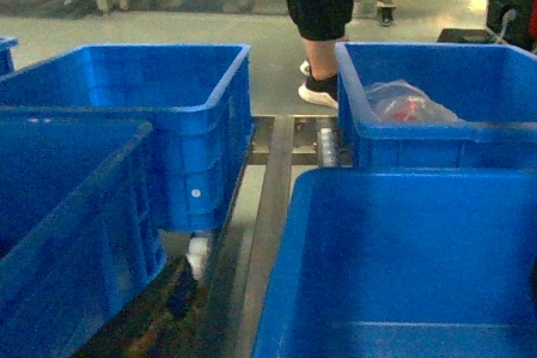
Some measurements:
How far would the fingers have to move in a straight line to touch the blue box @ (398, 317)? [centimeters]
approximately 38.1 cm
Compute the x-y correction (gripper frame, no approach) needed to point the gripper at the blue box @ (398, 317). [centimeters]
right by 6.5 cm / down by 28.4 cm
